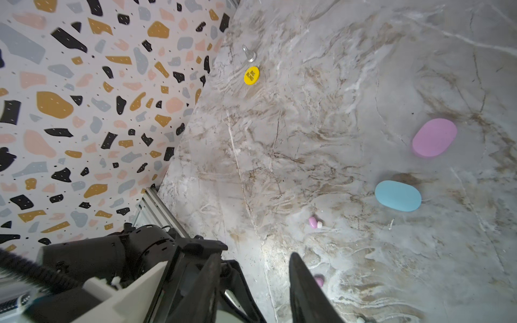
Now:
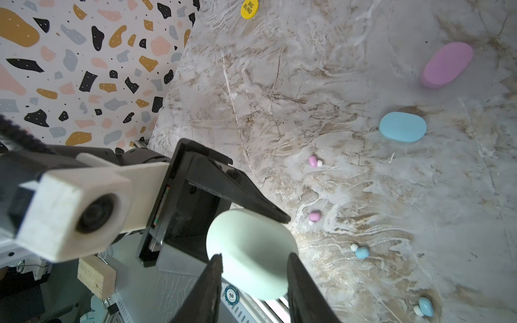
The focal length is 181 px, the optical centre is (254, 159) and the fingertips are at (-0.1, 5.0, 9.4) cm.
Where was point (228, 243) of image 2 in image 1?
out of view
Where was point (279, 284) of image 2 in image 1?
out of view
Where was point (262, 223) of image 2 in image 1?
out of view
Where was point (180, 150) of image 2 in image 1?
[177, 250]
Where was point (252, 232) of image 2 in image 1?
out of view
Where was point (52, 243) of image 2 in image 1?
out of view
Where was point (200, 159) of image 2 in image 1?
[191, 267]
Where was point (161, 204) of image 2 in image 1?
[155, 309]
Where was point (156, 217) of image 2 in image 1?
[150, 321]
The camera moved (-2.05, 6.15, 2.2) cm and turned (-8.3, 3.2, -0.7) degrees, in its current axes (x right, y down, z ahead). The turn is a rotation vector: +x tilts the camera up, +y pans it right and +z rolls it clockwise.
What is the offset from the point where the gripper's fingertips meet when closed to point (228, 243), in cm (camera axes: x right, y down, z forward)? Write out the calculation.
In image 1: out of view, so can't triangulate
Depth by eye ≈ 11.6 cm
Right of the camera ≈ -1.7 cm
Down from the camera ≈ 5.0 cm
Offset = (right, down, depth) − fingertips = (-1.7, 5.0, 11.6) − (-0.1, 5.0, 9.4) = (-1.6, 0.0, 2.2) cm
Would the fingertips close on that exact spot? no
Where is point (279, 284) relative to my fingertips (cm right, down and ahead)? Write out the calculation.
In image 1: out of view, so can't triangulate
Depth by eye ≈ 10.2 cm
Right of the camera ≈ 1.4 cm
Down from the camera ≈ 6.6 cm
Offset = (right, down, depth) − fingertips = (1.4, 6.6, 10.2) − (-0.1, 5.0, 9.4) = (1.5, 1.6, 0.8) cm
Would the fingertips close on that exact spot? maybe
